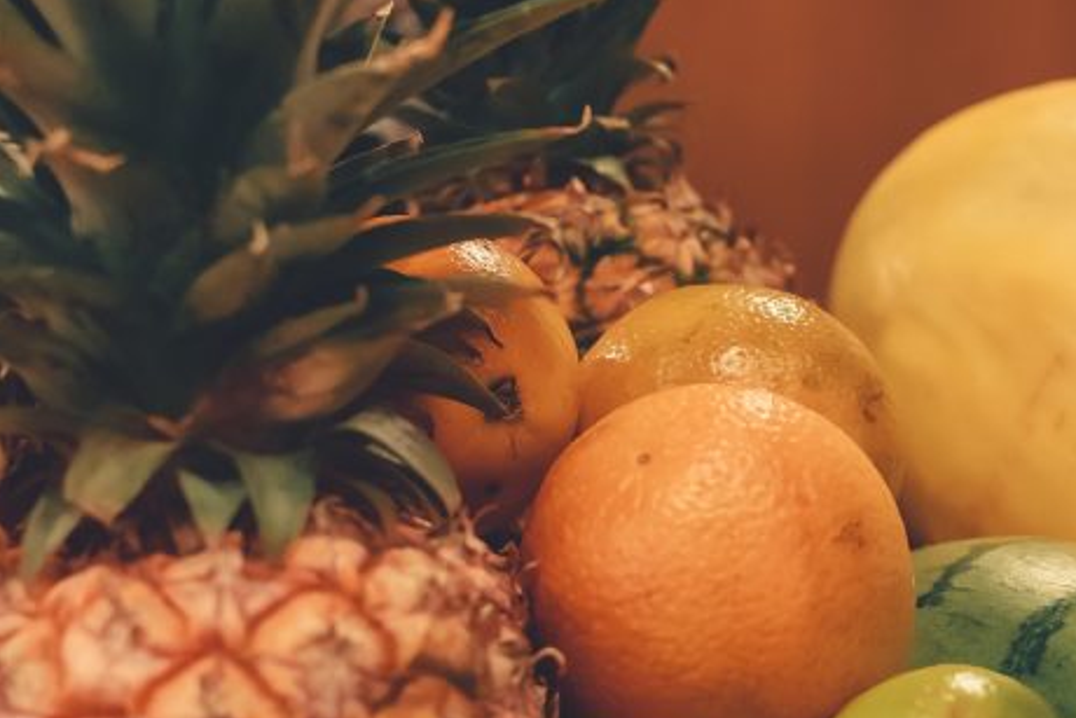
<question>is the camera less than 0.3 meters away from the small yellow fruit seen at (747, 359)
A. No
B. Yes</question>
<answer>A</answer>
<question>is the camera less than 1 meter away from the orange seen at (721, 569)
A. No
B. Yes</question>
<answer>B</answer>
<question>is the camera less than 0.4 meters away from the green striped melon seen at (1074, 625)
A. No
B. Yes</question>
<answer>A</answer>
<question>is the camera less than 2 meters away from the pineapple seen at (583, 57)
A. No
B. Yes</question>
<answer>B</answer>
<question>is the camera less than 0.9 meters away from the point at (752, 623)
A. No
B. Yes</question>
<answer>B</answer>
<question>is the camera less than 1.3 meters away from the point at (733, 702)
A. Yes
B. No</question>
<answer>A</answer>
